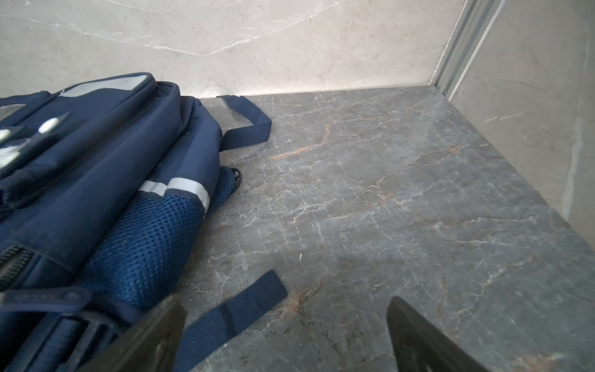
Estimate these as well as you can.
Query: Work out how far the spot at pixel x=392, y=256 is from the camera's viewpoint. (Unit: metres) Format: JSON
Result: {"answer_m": 0.192}
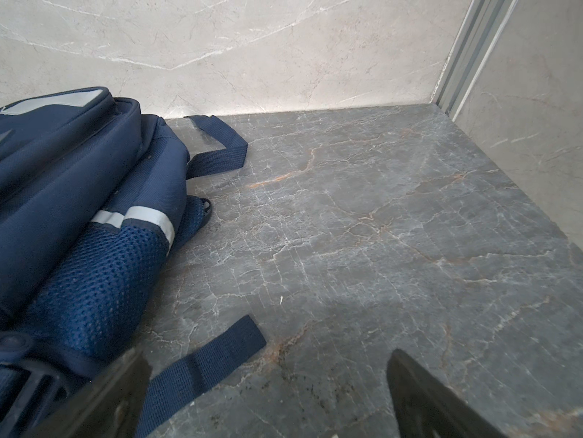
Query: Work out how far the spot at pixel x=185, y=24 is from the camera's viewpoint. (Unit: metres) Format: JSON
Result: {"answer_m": 0.335}
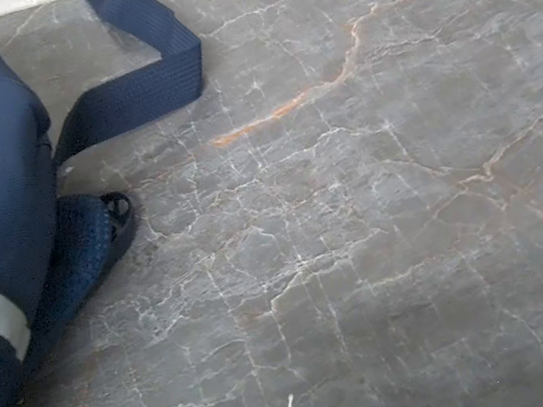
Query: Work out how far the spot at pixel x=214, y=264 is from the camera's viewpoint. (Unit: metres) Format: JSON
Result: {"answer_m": 0.224}
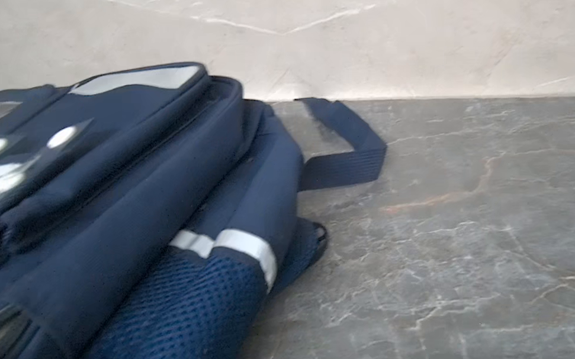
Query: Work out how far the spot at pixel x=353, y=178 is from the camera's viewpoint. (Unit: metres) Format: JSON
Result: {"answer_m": 0.319}
